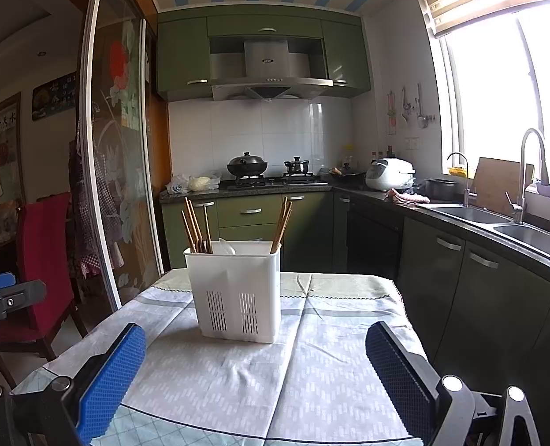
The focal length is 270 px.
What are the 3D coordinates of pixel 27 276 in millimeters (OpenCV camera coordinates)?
(-948, 173, 703)

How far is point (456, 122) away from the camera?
1426 millimetres

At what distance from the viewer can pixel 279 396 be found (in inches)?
11.75

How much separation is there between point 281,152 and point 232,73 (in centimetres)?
86.7

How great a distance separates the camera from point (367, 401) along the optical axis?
27.9 centimetres

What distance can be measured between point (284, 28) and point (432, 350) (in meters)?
2.390

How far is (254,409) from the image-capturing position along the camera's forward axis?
27.8 centimetres

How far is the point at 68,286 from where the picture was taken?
1.090 meters

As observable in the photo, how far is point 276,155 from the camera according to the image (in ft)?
7.961

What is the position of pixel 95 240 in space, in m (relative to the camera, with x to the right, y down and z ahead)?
(-0.679, 0.050, 0.873)

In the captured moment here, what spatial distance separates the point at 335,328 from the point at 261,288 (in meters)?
0.167

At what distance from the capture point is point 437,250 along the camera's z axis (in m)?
0.938

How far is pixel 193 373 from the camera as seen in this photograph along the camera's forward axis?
13.49 inches

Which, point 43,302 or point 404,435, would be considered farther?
point 43,302

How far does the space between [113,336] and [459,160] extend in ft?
6.285

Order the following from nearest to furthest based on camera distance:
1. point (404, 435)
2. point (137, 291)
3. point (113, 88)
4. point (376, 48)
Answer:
point (404, 435) → point (113, 88) → point (137, 291) → point (376, 48)

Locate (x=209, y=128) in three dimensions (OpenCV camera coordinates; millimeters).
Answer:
(-565, -855, 2279)

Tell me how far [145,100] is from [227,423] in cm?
189.4

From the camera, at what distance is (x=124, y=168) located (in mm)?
1243

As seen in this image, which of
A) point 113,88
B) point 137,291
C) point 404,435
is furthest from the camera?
point 137,291

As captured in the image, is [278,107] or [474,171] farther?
[278,107]

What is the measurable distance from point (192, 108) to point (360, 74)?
149.7 centimetres

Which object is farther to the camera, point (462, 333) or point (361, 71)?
point (361, 71)
